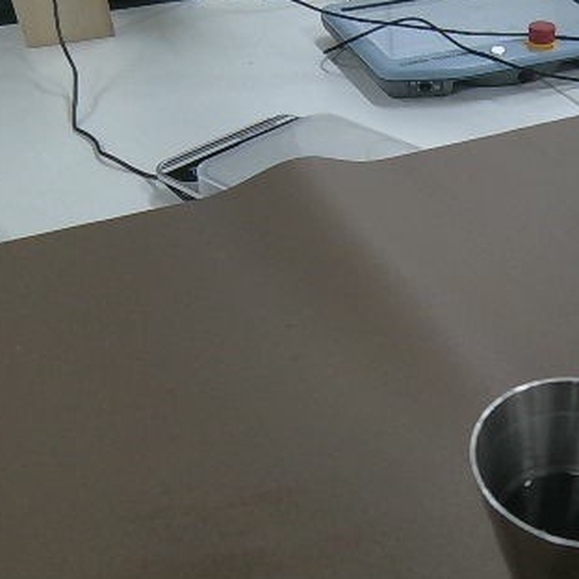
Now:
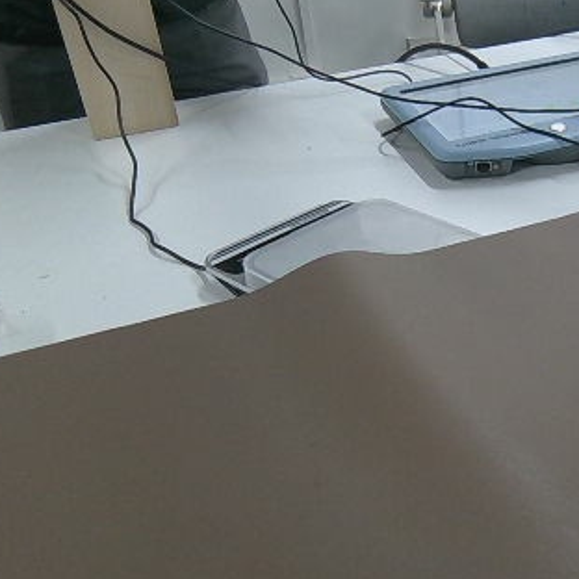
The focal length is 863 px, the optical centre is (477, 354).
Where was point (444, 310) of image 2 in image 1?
[402, 212]
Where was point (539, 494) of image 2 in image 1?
[493, 365]
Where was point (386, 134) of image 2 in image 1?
[328, 51]
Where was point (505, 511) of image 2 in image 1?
[465, 379]
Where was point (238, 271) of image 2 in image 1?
[191, 179]
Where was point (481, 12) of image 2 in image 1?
out of view
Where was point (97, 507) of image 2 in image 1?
[95, 376]
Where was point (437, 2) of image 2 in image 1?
out of view
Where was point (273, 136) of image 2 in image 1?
[213, 49]
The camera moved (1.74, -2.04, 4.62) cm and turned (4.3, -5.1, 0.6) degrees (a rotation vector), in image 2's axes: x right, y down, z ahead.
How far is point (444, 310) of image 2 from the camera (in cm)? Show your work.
In image 1: (402, 212)
Lens distortion: small
Without the rotation = (402, 212) rotated by (-4.3, 5.1, -0.6) degrees = (478, 279)
Parallax in x = 478 - 444 = 34 px
Pixels from centre = 478 - 477 = 1 px
Depth = (focal length * move right - pixels from centre * move ahead) / parallax = (863 * 1.74 - 1 * 4.62) / 34 = (1501.62 - 4.62) / 34 = 1497 / 34 = 44.0 cm
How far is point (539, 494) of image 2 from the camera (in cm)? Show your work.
In image 1: (493, 365)
Lens distortion: small
Without the rotation = (493, 365) rotated by (-4.3, 5.1, -0.6) degrees = (571, 430)
Parallax in y = 430 - 494 = -64 px
Pixels from centre = 430 - 354 = 76 px
Depth = (focal length * move down - pixels from centre * move ahead) / parallax = (863 * (-2.04) - 76 * 4.62) / (-64) = (-1760.52 - 351.12) / (-64) = -2111.64 / (-64) = 33.0 cm
